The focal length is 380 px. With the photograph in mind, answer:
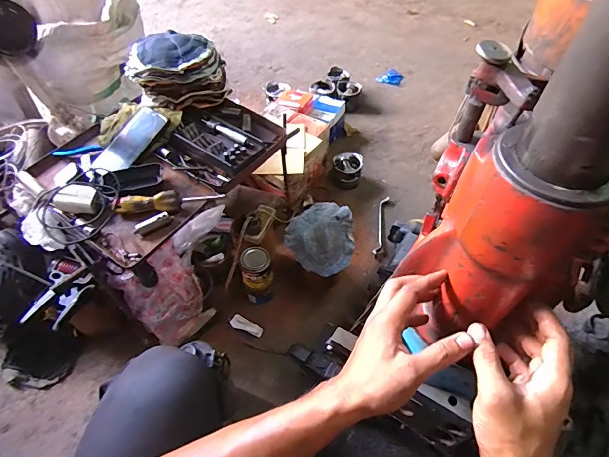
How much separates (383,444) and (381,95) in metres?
1.226

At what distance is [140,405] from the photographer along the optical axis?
41.8 cm

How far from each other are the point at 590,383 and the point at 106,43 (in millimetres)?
1362

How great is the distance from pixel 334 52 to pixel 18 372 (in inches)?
63.33

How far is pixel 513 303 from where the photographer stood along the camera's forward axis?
1.255 feet

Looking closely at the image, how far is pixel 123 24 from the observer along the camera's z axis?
99.2 centimetres

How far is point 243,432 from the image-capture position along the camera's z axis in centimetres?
34.8

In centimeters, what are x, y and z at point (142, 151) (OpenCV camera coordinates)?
(-32.5, -15.5, 77.0)

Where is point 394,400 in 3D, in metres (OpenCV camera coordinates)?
(0.076, 0.145, 0.324)

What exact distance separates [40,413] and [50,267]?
31.3cm

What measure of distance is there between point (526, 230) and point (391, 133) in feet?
3.699

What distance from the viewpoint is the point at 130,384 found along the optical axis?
1.398 ft

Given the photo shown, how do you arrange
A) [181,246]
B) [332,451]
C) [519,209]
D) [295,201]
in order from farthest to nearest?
[295,201] > [181,246] > [332,451] > [519,209]

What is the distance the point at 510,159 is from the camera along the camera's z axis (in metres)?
0.283

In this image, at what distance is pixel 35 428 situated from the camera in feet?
2.641

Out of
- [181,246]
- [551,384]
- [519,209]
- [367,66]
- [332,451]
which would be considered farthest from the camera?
[367,66]

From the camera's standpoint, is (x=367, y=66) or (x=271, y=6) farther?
(x=271, y=6)

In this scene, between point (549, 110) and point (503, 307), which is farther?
point (503, 307)

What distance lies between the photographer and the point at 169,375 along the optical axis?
0.439m

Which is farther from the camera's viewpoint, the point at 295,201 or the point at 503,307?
the point at 295,201

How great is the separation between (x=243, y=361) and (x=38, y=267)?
20.13 inches

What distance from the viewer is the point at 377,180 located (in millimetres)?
1237

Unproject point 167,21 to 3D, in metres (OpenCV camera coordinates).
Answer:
(-0.710, -1.071, 1.988)
